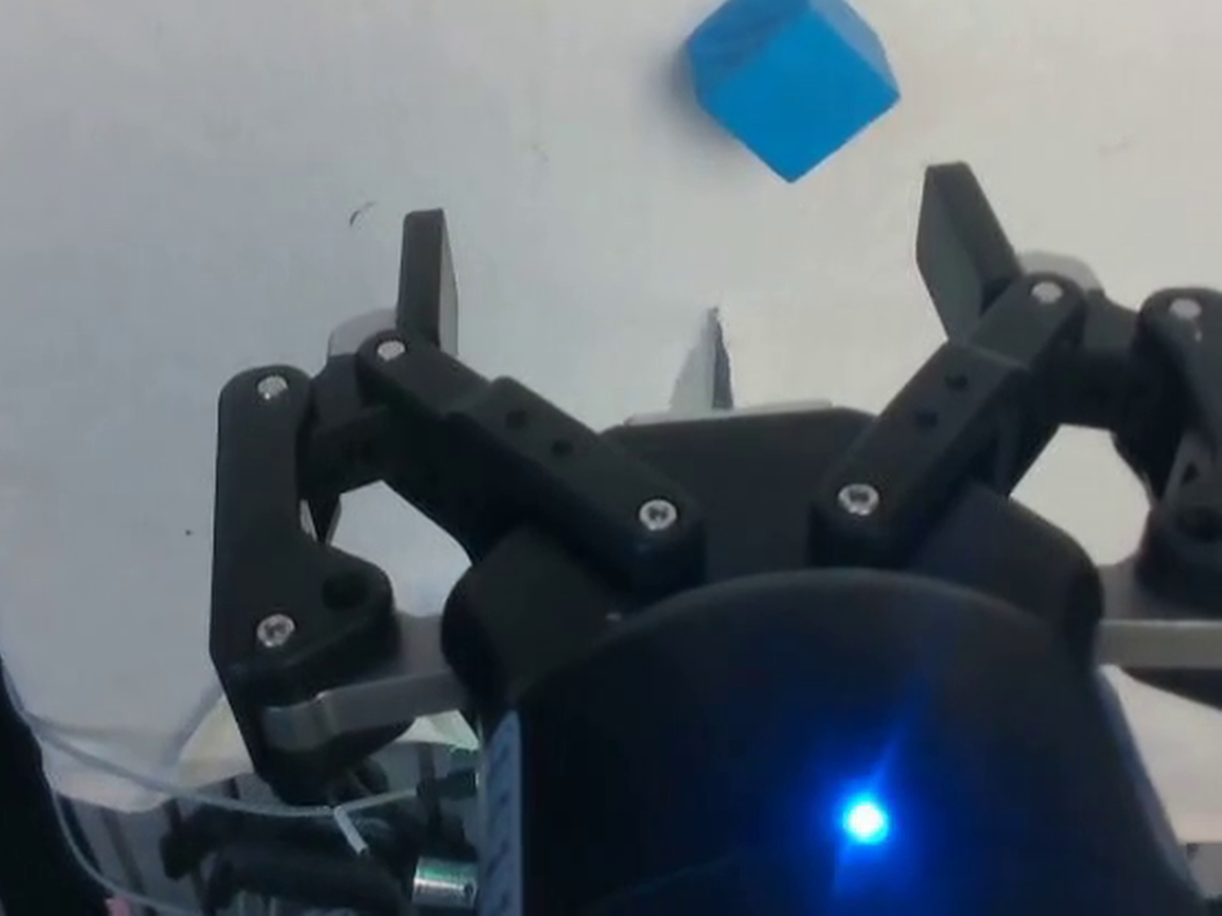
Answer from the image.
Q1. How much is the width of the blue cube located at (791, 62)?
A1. 2.4 in.

